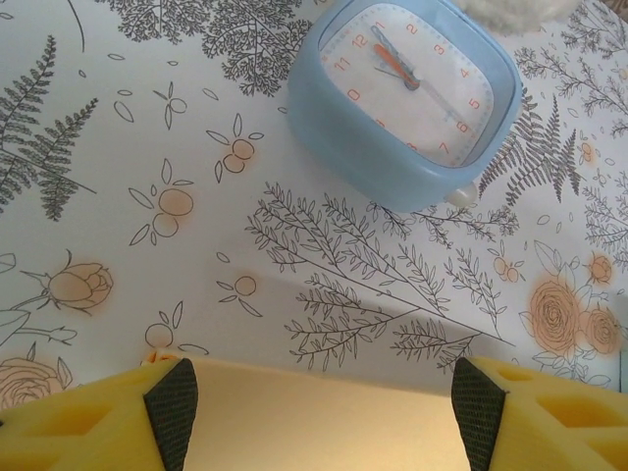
How far left or right should I steer the arm to line up with the blue alarm clock?
1.4 inches right
Where do I need to move, side to side and up and down, to be pointing at the plush dog?
3.5 inches right, then 3.4 inches up
What's the approach-axis offset to the plush dog from the fingertips?
5.6 inches
What's the approach distance from the fingertips to the blue alarm clock?
4.1 inches
The blue alarm clock: how far above or below the gripper axis, as the wrist camera sees it?
2.2 inches up
